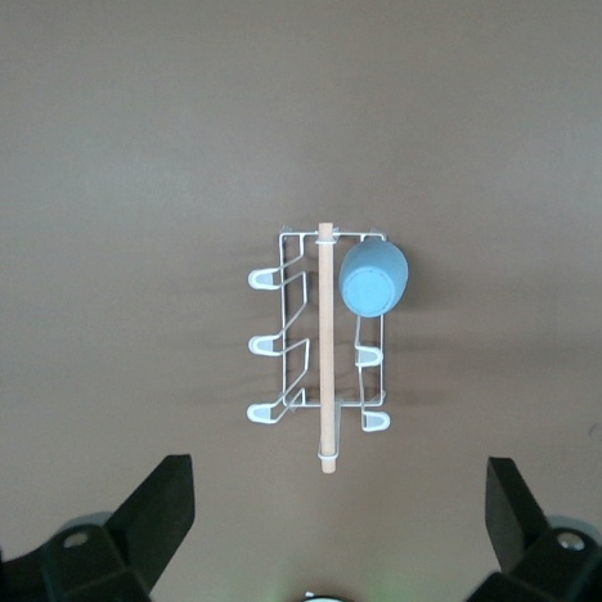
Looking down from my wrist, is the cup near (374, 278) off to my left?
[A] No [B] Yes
A
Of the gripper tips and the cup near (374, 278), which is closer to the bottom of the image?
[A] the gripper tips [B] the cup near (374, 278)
A
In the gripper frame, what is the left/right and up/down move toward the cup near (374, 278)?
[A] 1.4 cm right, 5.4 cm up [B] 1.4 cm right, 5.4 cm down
A
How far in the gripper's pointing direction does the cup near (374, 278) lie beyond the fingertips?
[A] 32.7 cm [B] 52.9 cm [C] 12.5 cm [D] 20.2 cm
A
